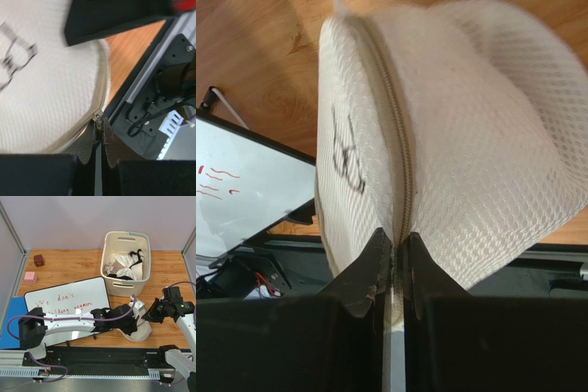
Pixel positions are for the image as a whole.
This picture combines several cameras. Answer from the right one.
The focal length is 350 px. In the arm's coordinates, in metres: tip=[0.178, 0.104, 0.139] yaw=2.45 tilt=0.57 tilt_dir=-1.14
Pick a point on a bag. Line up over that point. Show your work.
Bag: pixel (481, 139)
Spot straight below the gripper: (494, 120)
Error right in the picture ≈ 0.017 m (measured parallel to the ground, though from here the point appears left of the landing spot)
Error up in the picture ≈ 0.030 m (measured parallel to the ground, though from here the point appears below the landing spot)
Picture right, in the arm's axes = (cos(yaw), sin(yaw)) = (cos(2.45), sin(2.45)) = (-0.770, 0.638)
Picture up, in the arm's axes = (-sin(yaw), cos(yaw)) = (-0.638, -0.770)
Move = error right × picture right + error up × picture up = 0.017 × (-0.770, 0.638) + 0.030 × (-0.638, -0.770) = (-0.032, -0.012) m
Target = tip + move = (0.178, 0.104) + (-0.032, -0.012) = (0.146, 0.092) m
Length of the move = √((-0.032)² + (-0.012)²) = 0.034 m
Lined up before moving (within 0.02 m)? 0.034 ≥ 0.02, so no
